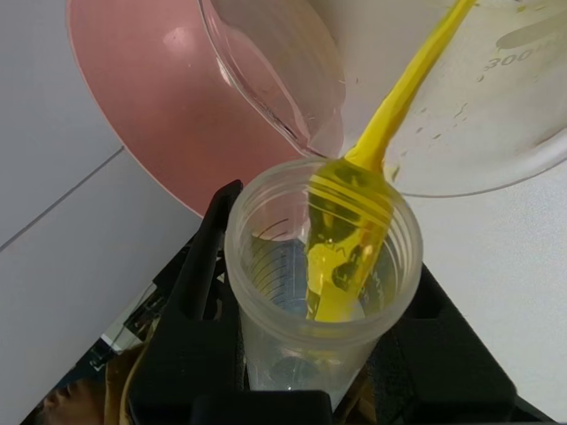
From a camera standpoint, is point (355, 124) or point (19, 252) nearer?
point (355, 124)

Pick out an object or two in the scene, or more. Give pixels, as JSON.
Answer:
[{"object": "beaker", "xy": [522, 112]}, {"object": "tube", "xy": [266, 263]}]

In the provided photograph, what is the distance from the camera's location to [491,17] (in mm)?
159

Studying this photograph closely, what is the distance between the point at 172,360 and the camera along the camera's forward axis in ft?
0.228

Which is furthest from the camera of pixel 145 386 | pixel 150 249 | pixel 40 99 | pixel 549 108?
pixel 150 249

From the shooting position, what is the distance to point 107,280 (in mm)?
523

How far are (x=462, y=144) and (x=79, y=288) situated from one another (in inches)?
17.46

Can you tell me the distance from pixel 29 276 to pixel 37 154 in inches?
5.45

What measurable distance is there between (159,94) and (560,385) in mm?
341

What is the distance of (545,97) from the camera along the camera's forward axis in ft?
0.554

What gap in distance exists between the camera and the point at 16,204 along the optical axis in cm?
31.0

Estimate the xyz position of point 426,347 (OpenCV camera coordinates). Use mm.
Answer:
(26, 24, 74)

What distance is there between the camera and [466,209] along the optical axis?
23.4cm

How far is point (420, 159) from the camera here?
0.230 metres

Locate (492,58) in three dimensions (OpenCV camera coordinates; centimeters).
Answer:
(8.6, -6.4, 17.0)

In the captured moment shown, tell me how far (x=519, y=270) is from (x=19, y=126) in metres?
0.339

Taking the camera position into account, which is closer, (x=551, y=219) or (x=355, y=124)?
(x=551, y=219)

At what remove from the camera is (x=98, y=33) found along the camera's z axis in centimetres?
20.0
